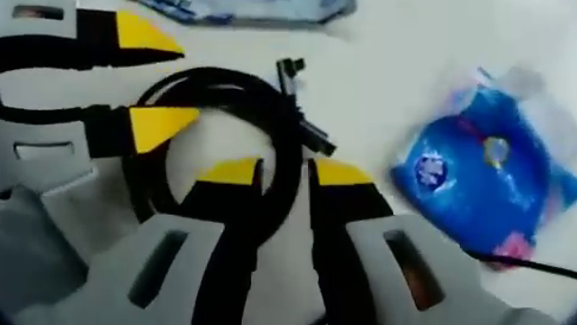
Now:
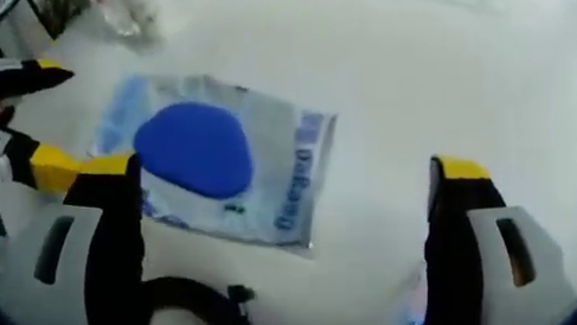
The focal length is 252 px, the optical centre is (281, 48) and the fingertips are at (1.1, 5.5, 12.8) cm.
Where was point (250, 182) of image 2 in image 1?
out of view
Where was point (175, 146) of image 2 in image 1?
out of view
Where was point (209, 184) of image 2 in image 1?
out of view
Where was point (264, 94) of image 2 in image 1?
out of view
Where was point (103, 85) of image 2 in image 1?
out of view
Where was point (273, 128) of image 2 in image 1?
out of view
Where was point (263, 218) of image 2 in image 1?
[308, 2]
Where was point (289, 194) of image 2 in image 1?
out of view
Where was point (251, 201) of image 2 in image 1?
out of view
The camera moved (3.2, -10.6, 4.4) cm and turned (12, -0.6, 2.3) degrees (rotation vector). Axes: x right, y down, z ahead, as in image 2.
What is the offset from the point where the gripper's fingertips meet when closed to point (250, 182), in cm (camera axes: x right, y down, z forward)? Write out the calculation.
In image 1: out of view, so can't triangulate
Depth by eye ≈ 15.7 cm
Right of the camera ≈ -2.2 cm
Down from the camera ≈ 9.3 cm
From the fingertips = (right, down, depth) - fingertips = (-2.2, 9.3, 15.7) - (1.1, 5.5, 12.8) = (-3.3, 3.8, 2.9) cm
Between the fingers? no
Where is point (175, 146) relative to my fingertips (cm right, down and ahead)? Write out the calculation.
In image 1: out of view, so can't triangulate
Depth by eye ≈ 17.9 cm
Right of the camera ≈ -8.5 cm
Down from the camera ≈ 7.9 cm
From the fingertips = (right, down, depth) - fingertips = (-8.5, 7.9, 17.9) - (1.1, 5.5, 12.8) = (-9.6, 2.4, 5.1) cm
Between the fingers? no
